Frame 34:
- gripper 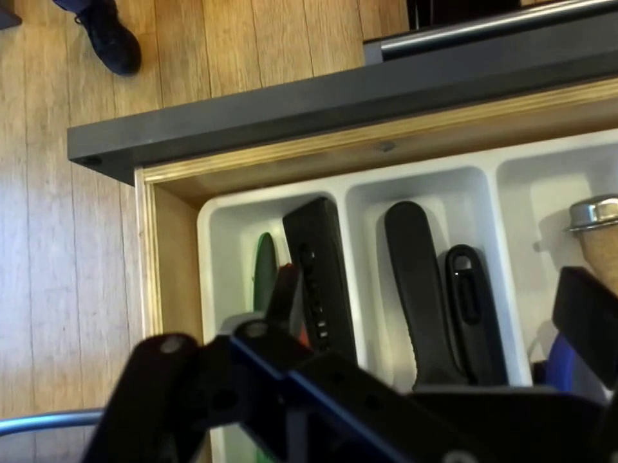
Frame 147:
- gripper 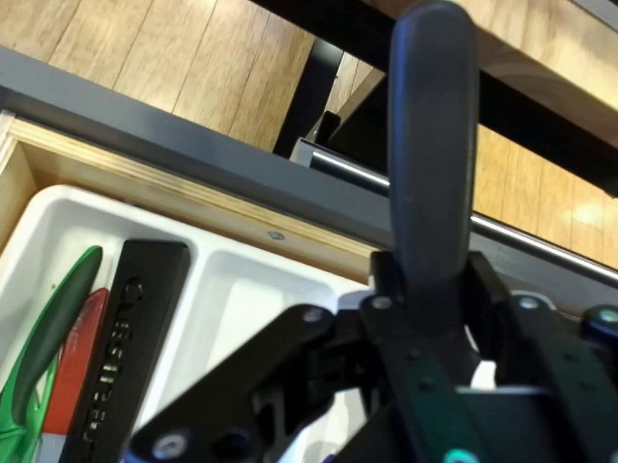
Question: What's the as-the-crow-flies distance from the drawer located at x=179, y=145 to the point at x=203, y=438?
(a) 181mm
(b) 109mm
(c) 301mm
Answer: (a)

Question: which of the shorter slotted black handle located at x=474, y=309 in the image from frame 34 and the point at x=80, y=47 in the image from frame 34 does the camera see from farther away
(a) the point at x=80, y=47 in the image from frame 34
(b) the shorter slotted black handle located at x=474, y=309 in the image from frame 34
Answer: (a)

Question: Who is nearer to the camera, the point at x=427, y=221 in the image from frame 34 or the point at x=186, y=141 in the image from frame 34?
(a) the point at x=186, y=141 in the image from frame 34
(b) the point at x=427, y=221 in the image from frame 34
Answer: (a)

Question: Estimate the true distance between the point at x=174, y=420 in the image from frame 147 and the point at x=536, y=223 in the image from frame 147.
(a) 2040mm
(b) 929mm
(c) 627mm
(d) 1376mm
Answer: (d)

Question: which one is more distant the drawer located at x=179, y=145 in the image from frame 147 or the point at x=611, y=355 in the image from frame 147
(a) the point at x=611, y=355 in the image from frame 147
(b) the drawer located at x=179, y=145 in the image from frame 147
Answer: (b)

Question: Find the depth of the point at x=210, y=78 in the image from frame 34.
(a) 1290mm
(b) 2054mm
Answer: (a)

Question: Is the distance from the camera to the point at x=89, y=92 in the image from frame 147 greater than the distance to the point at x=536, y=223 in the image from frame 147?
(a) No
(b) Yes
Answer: (a)

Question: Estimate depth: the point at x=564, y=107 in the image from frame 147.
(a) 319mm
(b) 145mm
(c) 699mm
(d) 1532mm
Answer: (a)

